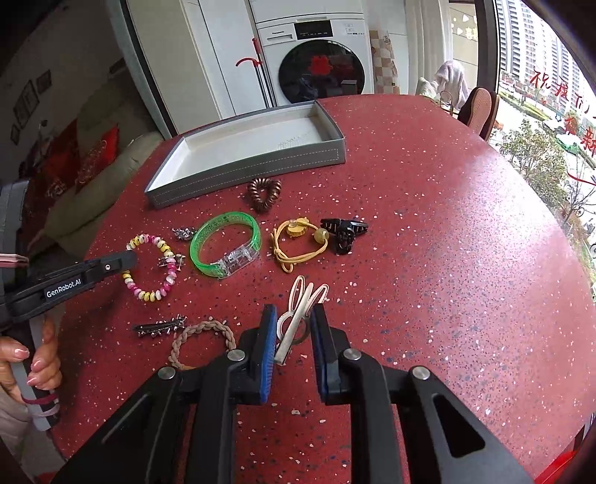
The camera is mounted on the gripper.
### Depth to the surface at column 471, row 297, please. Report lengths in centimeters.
14.4 centimeters.

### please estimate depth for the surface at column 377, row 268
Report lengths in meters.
0.180 meters.

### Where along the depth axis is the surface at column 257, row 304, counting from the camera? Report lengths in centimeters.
18.2 centimeters.

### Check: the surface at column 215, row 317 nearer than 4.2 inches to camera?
Nope.

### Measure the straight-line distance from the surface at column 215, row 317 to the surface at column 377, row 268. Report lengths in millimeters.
141 millimeters.

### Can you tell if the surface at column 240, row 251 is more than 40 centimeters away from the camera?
Nope.

